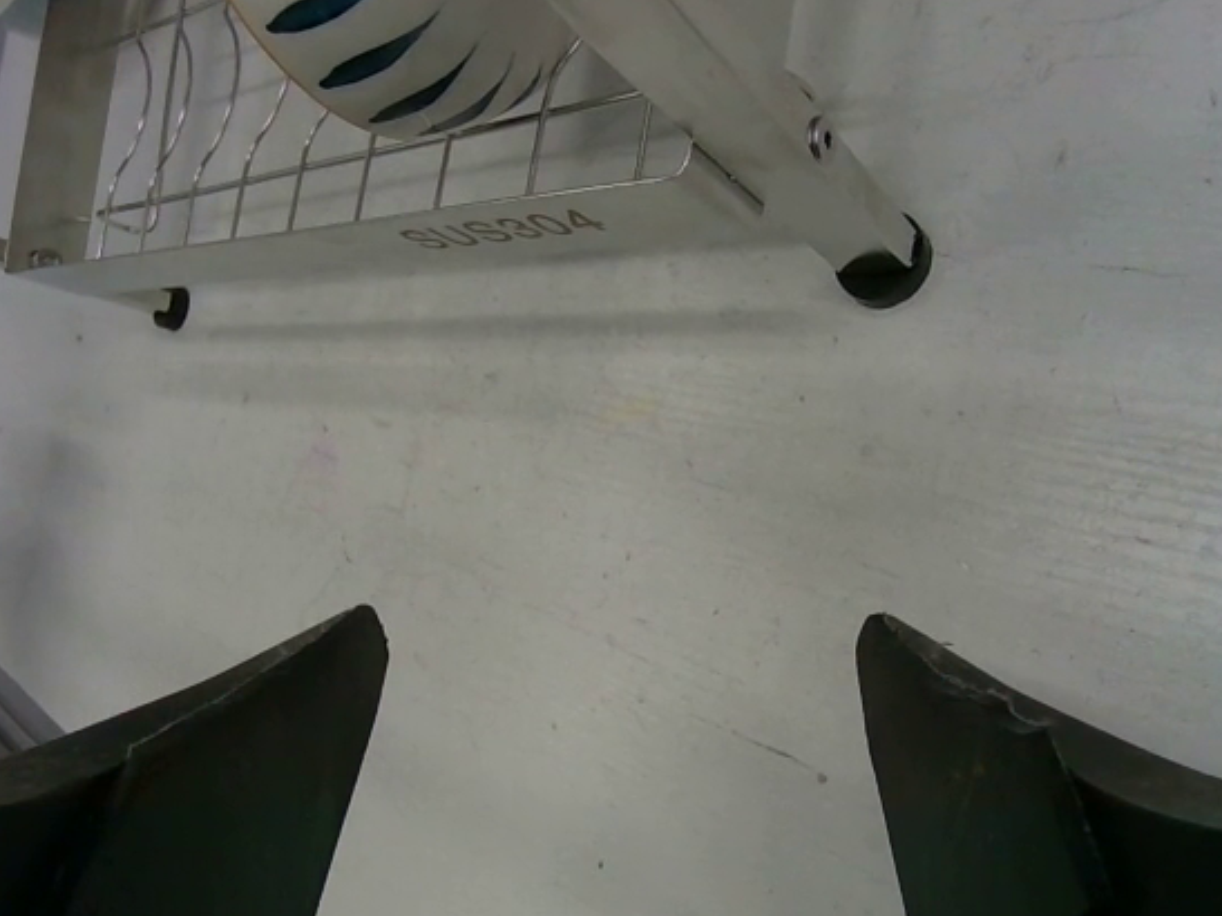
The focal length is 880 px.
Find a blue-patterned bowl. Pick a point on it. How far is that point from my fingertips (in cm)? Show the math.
Where the fingertips would meet: at (618, 635), depth ≈ 14.9 cm
Blue-patterned bowl: at (403, 61), depth ≈ 19.8 cm
Forward = object depth - fingertip depth = 19.8 - 14.9 = 4.9 cm
Right of the fingertips ≈ -5.1 cm
Down from the fingertips ≈ -12.5 cm
Distance = √(forward² + right² + down²) = √(4.9² + (-5.1)² + (-12.5)²) = 14.4 cm
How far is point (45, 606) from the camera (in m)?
0.51
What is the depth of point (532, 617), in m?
0.28
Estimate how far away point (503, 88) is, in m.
0.22
